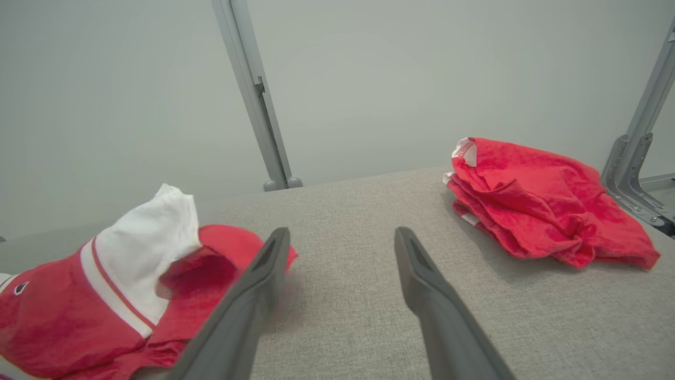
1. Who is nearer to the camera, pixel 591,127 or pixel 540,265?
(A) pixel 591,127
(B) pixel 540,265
B
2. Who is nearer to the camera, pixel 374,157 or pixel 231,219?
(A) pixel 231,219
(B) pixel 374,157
A
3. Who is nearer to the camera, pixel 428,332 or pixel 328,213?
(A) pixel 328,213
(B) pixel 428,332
B
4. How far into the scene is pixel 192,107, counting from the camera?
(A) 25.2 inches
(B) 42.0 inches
A
